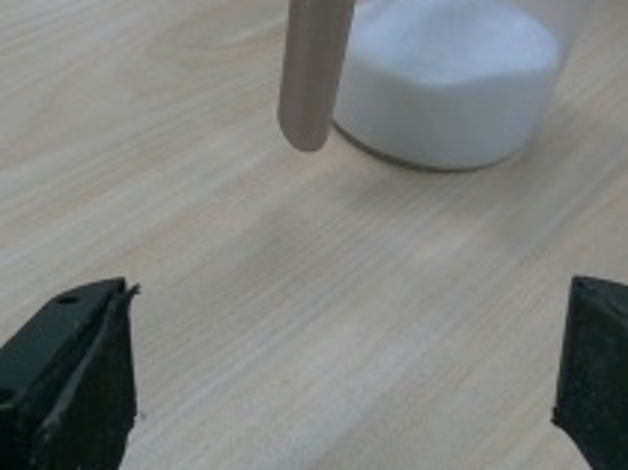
[INFO] pixel x=46, y=352 distance to camera (centimeters): 7.4
[INFO] pixel x=552, y=236 range from camera (centimeters): 19.9
[INFO] pixel x=147, y=385 depth (centimeters): 15.3
[INFO] pixel x=96, y=298 observed depth (centimeters): 8.7
[INFO] Distance (pixel x=424, y=52, pixel x=147, y=385) (centimeters): 11.5
